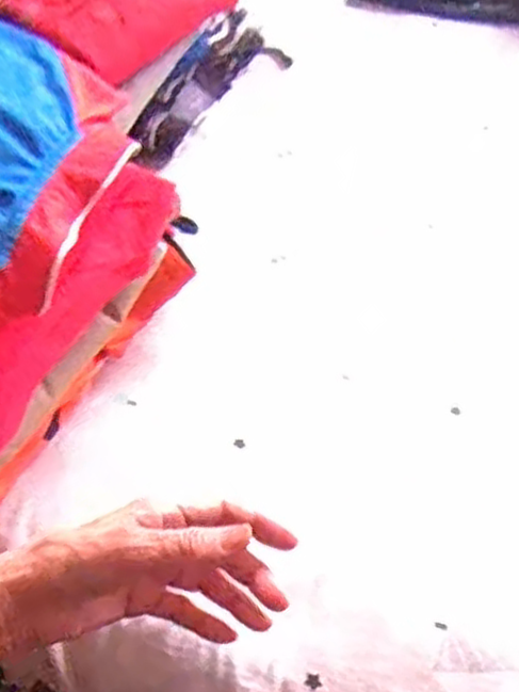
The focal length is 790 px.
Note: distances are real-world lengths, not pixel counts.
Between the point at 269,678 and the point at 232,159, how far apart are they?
513 millimetres

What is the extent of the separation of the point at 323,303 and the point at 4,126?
30.5cm

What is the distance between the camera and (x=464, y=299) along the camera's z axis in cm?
69.6

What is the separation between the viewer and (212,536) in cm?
38.8

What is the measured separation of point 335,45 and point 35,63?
1.533ft

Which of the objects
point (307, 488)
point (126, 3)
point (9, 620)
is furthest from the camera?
point (126, 3)

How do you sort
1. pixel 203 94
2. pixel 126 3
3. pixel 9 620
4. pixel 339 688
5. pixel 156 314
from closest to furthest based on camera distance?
pixel 9 620, pixel 339 688, pixel 156 314, pixel 126 3, pixel 203 94

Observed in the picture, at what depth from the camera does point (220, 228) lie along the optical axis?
2.365 ft

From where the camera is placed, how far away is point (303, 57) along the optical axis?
2.972 ft

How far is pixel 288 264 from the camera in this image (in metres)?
0.71

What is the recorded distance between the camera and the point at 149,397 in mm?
613

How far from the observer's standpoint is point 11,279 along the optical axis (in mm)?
462

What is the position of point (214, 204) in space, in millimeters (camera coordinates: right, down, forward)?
(-42, -130, 747)

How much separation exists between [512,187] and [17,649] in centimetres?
61.9

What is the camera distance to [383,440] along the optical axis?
0.60m

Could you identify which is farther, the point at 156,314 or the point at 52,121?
the point at 156,314

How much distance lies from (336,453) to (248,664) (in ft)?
0.57

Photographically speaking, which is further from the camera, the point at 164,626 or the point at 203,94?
the point at 203,94

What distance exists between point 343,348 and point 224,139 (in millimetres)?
291

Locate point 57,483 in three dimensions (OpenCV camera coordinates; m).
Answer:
(-0.144, 0.098, 0.550)

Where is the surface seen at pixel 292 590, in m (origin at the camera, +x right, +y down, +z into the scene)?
(0.022, 0.164, 0.516)

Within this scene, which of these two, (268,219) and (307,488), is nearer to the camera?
(307,488)

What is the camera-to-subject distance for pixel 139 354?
0.63m
